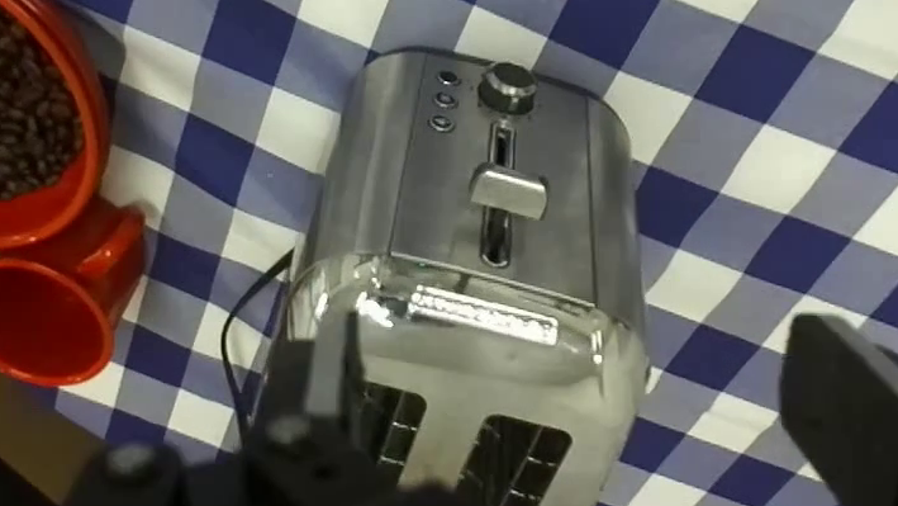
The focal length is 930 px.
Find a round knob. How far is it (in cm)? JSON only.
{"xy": [505, 81], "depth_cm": 41.2}
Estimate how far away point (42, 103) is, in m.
0.47
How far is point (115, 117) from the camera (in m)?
0.51
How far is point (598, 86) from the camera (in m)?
0.47
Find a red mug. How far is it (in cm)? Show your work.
Position in the image: (38, 299)
Edge pixels: (35, 242), (103, 367)
Size in the image = sqrt((103 - 35)^2 + (367 - 242)^2) = 142 px
Real size: about 8.1 cm
Depth = focal length * real size / size in the image = 930 * 8.1 / 142 = 53.0 cm
